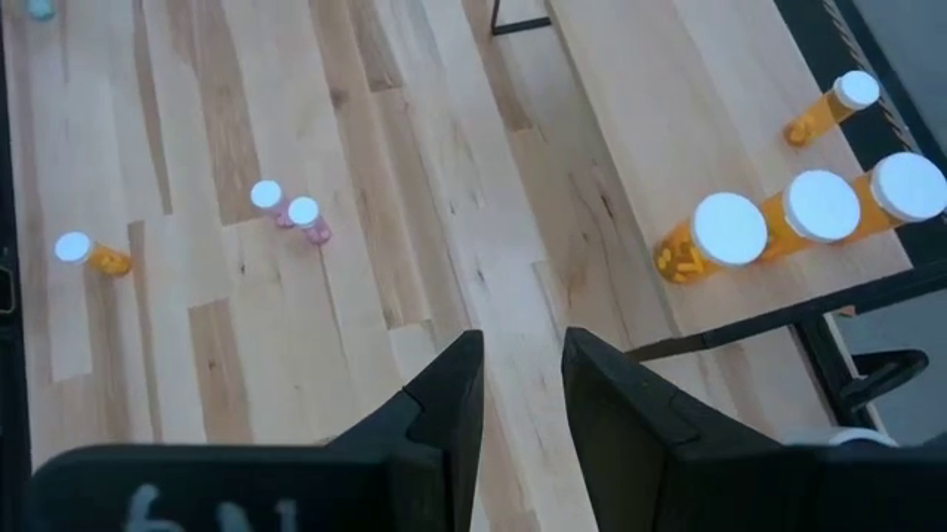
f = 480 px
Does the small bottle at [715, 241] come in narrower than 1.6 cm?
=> No
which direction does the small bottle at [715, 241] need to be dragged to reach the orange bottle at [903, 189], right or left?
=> Right
